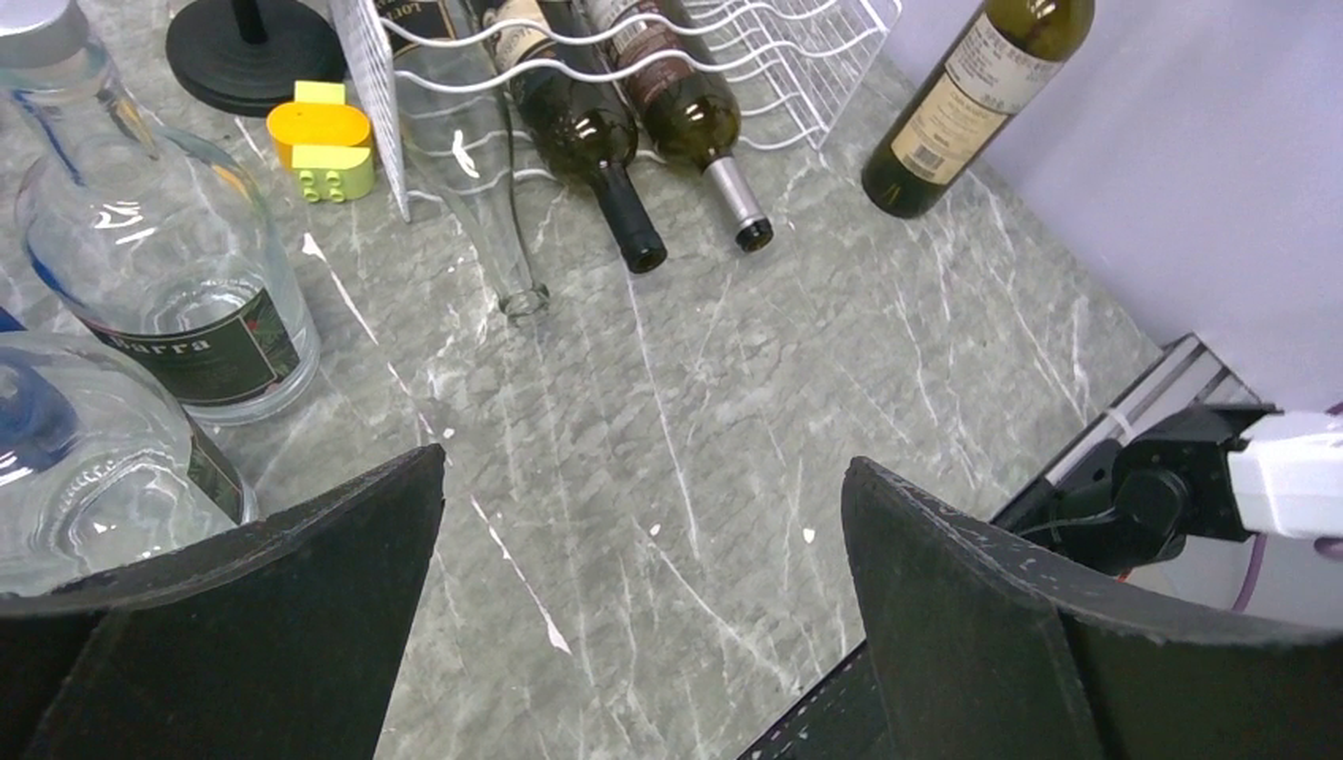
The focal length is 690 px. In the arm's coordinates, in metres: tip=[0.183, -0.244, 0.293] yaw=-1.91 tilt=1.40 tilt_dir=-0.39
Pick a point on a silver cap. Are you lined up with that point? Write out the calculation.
Silver cap: pixel (40, 48)
Going straight down, the gripper lands at: (513, 644)
Error right in the image ≈ -0.182 m
Error up in the image ≈ 0.131 m
Image right, in the arm's axes = (cos(yaw), sin(yaw)) = (cos(-1.91), sin(-1.91)) = (-0.333, -0.943)
Image up, in the arm's axes = (-sin(yaw), cos(yaw)) = (0.943, -0.333)
Move = error right × image right + error up × image up = -0.182 × (-0.333, -0.943) + 0.131 × (0.943, -0.333) = (0.184, 0.128) m
New position = tip + move = (0.183, -0.244) + (0.184, 0.128) = (0.367, -0.116) m
Distance to move = √(0.184² + 0.128²) = 0.224 m
Lined up (within 0.02 m)? 0.224 ≥ 0.02, so no
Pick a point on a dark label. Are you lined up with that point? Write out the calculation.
Dark label: pixel (220, 363)
Going straight down, the gripper lands at: (513, 644)
Error right in the image ≈ -0.163 m
Error up in the image ≈ 0.109 m
Image right, in the arm's axes = (cos(yaw), sin(yaw)) = (cos(-1.91), sin(-1.91)) = (-0.333, -0.943)
Image up, in the arm's axes = (-sin(yaw), cos(yaw)) = (0.943, -0.333)
Move = error right × image right + error up × image up = -0.163 × (-0.333, -0.943) + 0.109 × (0.943, -0.333) = (0.157, 0.117) m
New position = tip + move = (0.183, -0.244) + (0.157, 0.117) = (0.340, -0.127) m
Distance to move = √(0.157² + 0.117²) = 0.196 m
Lined up (within 0.02 m)? 0.196 ≥ 0.02, so no
